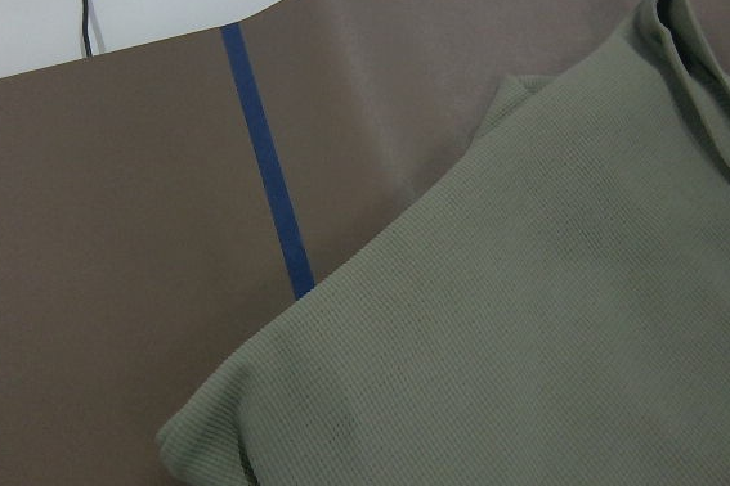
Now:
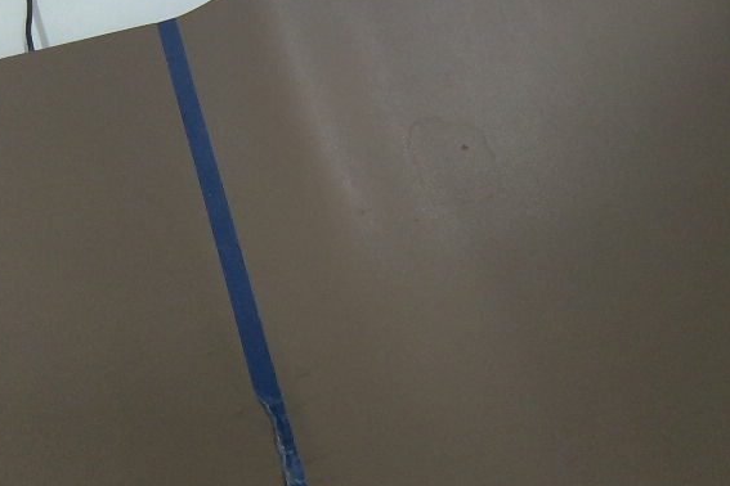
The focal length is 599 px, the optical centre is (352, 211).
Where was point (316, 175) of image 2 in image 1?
[377, 179]
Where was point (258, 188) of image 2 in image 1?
[320, 191]
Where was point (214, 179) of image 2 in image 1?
[277, 182]
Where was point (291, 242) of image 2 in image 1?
[354, 245]
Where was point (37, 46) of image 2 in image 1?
[95, 48]
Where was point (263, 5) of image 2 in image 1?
[323, 9]
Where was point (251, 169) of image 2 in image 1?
[314, 172]
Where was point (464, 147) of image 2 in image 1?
[524, 152]
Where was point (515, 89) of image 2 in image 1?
[575, 94]
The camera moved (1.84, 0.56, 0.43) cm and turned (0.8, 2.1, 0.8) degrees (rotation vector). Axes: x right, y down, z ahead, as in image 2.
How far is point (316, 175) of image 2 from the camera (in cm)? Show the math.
Match in image 1: (377, 179)
Lens distortion: small
Without the rotation = (377, 179) rotated by (-0.8, -2.1, -0.8) degrees = (355, 187)
Parallax in x = 355 − 316 = 39 px
Pixels from centre = 355 − 352 = 3 px
Depth = (focal length × move right − pixels from centre × move ahead) / parallax = (599 × 1.84 − 3 × 0.43) / 39 = (1102.16 − 1.29) / 39 = 1100.87 / 39 = 28.2 cm
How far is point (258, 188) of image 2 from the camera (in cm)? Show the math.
Match in image 1: (320, 191)
Lens distortion: small
Without the rotation = (320, 191) rotated by (-0.8, -2.1, -0.8) degrees = (298, 200)
Parallax in x = 298 − 258 = 40 px
Pixels from centre = 298 − 352 = -54 px
Depth = (focal length × move right − pixels from centre × move ahead) / parallax = (599 × 1.84 − (-54) × 0.43) / 40 = (1102.16 − (-23.22)) / 40 = 1125.38 / 40 = 28.1 cm
